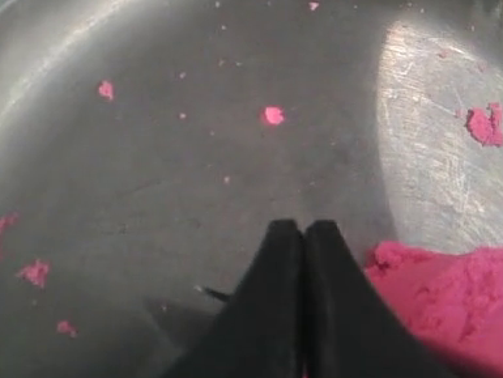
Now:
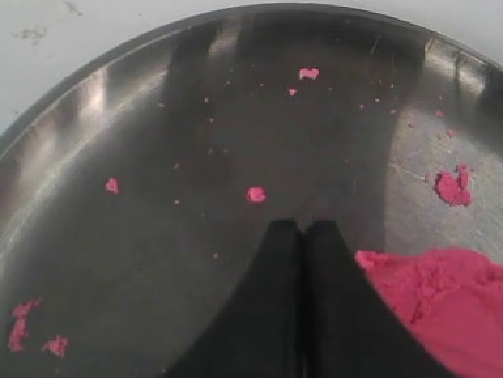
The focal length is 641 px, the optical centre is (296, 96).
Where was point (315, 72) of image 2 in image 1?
out of view
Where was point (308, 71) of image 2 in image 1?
out of view
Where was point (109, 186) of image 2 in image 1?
[102, 90]
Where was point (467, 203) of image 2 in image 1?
[499, 144]
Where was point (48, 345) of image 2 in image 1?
[25, 272]
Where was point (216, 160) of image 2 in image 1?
[227, 72]
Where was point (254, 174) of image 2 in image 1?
[270, 93]
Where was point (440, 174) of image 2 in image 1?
[473, 111]
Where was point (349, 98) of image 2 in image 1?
[376, 19]
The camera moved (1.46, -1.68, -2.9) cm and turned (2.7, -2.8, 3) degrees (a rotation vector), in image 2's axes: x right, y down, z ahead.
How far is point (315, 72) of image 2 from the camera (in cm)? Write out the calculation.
Match in image 1: out of view, so can't triangulate
Depth by eye ~ 22.7 cm
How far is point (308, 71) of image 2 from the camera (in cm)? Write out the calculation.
Match in image 1: out of view, so can't triangulate
Depth by eye ~ 22.6 cm
